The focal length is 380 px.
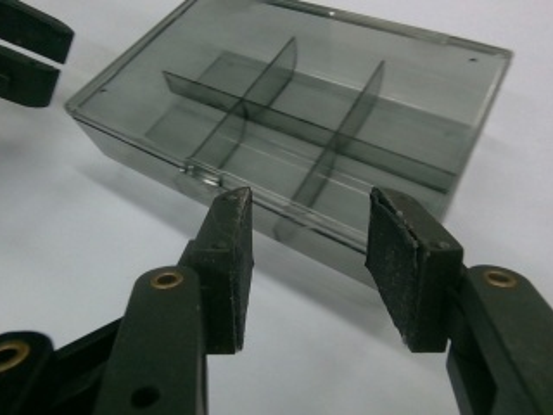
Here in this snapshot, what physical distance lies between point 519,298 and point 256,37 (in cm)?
23.3

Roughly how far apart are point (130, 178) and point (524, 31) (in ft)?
0.897

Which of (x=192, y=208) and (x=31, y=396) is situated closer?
(x=31, y=396)

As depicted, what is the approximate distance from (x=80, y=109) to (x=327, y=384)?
176 mm

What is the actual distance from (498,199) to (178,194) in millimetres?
169

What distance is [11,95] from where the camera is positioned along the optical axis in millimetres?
206

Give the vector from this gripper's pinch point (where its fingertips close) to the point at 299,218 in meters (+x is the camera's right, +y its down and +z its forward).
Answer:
(-0.004, -0.002, 0.030)

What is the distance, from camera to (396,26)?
19.1 centimetres

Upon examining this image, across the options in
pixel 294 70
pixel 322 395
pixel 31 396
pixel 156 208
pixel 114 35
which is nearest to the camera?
pixel 31 396

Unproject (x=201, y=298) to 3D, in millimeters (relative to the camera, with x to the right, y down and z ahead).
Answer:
(-14, 16, 68)

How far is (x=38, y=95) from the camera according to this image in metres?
0.211

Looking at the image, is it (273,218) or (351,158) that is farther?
(351,158)

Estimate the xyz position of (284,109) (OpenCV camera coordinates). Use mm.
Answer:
(5, -61, 234)

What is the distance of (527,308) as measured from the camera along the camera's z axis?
62mm

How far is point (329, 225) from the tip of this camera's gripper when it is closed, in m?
0.025

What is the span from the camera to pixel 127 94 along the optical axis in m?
0.214

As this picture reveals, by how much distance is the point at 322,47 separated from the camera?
227 millimetres

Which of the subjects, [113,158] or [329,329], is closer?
[329,329]

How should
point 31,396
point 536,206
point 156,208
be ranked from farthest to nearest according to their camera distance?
point 156,208, point 536,206, point 31,396

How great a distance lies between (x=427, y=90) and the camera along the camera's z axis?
0.211 meters

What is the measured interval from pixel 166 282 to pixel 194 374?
0.083ft

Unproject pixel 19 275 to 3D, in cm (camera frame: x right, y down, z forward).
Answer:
(-13.6, 3.6, 20.2)

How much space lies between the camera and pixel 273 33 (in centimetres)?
23.8

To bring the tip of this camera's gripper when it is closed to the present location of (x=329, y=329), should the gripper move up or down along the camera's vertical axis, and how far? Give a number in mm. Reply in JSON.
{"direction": "down", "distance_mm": 47}

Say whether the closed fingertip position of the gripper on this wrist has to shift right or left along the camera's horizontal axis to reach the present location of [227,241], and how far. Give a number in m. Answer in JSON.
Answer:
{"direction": "left", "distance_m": 0.023}

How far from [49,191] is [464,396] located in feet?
0.789

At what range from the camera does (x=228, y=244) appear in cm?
7.8
